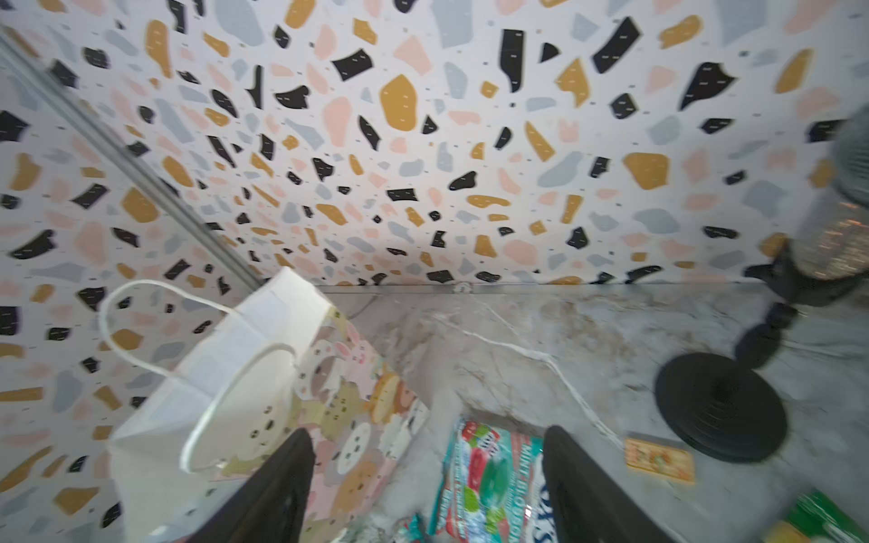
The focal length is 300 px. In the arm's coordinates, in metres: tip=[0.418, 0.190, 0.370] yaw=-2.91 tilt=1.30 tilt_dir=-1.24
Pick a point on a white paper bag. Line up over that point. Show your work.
White paper bag: at (155, 455)
Where the gripper would land: below the picture
Gap right in the picture ≈ -0.274 m
Gap up in the picture ≈ 0.054 m
Picture right, in the arm's axes = (cos(yaw), sin(yaw)) = (cos(-2.91), sin(-2.91)) = (-0.973, -0.230)
Picture up, in the arm's axes = (-sin(yaw), cos(yaw)) = (0.230, -0.973)
Move = gap right × picture right + gap up × picture up = -0.274 × (-0.973, -0.230) + 0.054 × (0.230, -0.973) = (0.279, 0.010) m
Target = tip + move = (0.418, 0.190) + (0.279, 0.010) = (0.697, 0.200) m
Distance to move = √(0.279² + 0.010²) = 0.279 m
Already lined up (within 0.02 m)? 0.279 ≥ 0.02, so no
